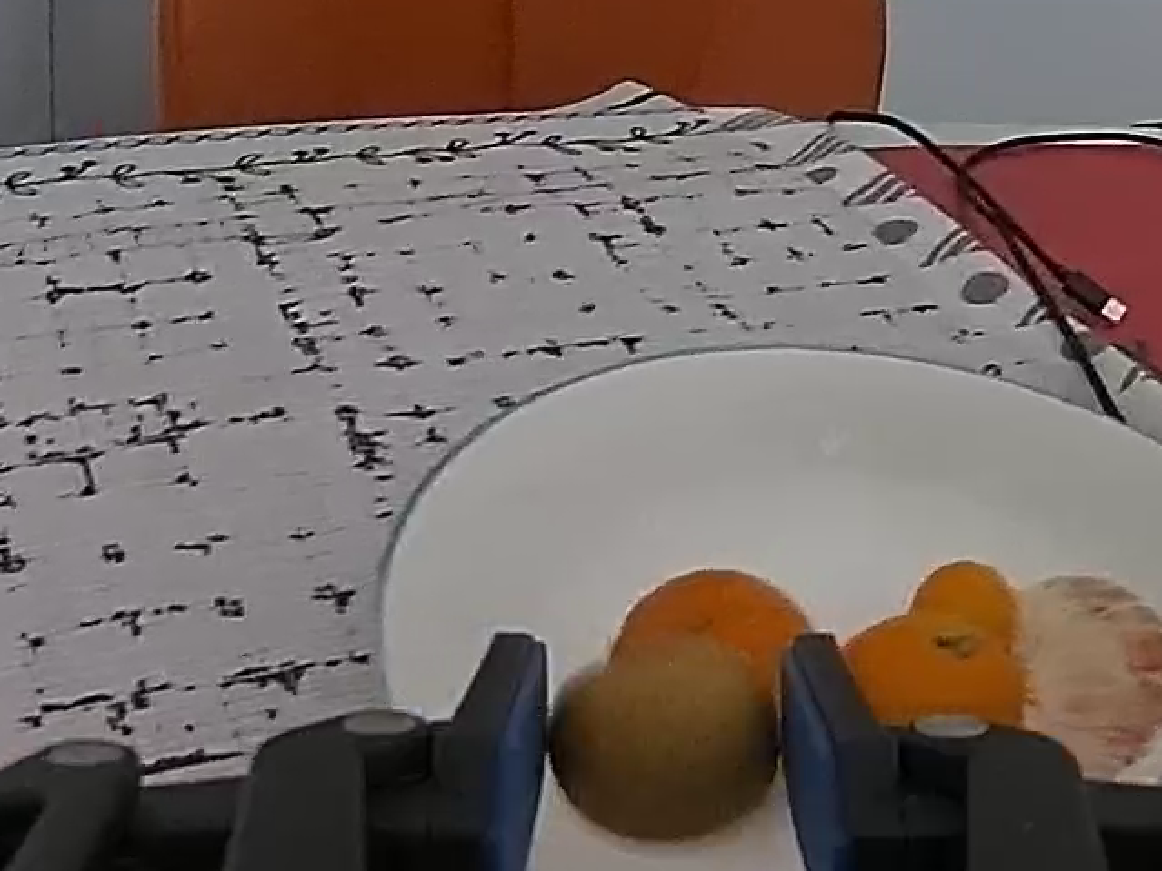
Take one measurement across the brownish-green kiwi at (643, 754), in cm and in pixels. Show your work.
Actual size ≈ 2.2 cm
Edges: (568, 795), (762, 691)
Size in the image = √((762 - 568)² + (795 - 691)²) = 220 px
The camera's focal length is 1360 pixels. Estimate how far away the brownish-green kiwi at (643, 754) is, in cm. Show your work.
Distance = focal length × actual size / size in the image = 1360 × 2.2 / 220 = 13.6 cm
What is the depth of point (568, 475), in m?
0.28
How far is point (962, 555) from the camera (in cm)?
30.7
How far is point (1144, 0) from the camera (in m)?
1.01
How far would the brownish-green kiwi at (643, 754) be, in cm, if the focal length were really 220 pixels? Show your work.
Distance = focal length × actual size / size in the image = 220 × 2.2 / 220 = 2.2 cm
